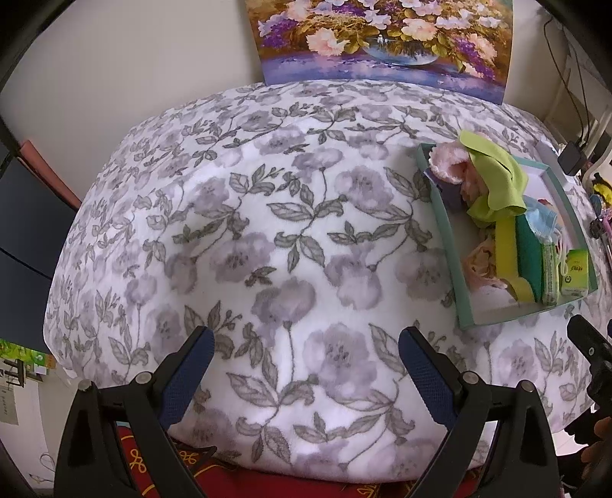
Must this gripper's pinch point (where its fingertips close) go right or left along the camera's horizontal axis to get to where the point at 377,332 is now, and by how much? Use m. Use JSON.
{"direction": "right", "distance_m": 0.067}

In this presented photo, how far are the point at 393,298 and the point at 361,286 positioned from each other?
3.4cm

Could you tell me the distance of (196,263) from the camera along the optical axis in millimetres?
262

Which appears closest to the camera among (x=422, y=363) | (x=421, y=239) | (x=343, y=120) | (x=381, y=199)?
(x=422, y=363)

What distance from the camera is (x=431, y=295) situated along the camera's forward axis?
0.208 meters

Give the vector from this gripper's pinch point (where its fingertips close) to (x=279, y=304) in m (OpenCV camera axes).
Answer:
(-0.025, 0.006, 0.098)

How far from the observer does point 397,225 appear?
0.798 feet

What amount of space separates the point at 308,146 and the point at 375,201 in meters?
0.136

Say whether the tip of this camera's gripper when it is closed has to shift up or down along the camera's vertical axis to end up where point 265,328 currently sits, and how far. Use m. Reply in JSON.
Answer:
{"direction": "down", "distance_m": 0.029}

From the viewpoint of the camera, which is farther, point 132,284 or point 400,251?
point 132,284

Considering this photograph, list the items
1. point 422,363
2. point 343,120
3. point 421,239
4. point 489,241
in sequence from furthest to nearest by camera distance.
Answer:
point 343,120
point 421,239
point 489,241
point 422,363

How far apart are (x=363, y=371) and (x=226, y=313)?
0.148 meters

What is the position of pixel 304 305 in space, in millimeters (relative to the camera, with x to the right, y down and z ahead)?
(0, 41, 224)

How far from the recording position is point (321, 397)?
187 millimetres

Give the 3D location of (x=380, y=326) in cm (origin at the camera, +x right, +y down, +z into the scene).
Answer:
(7.0, 5.8, 20.6)

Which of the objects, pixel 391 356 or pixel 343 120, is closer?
pixel 391 356

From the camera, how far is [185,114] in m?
0.444

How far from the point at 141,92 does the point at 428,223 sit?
2.689ft

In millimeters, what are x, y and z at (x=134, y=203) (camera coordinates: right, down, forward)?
(-310, -109, 336)

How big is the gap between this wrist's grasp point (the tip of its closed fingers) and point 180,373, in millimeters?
74

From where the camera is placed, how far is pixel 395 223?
24.4 cm

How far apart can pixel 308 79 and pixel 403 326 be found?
52.2cm

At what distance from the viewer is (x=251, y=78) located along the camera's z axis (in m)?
0.456

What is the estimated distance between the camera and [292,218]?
26.6 cm

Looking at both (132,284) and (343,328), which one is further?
(132,284)

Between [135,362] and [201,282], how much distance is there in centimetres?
14.5

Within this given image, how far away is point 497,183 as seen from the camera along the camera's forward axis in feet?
0.492
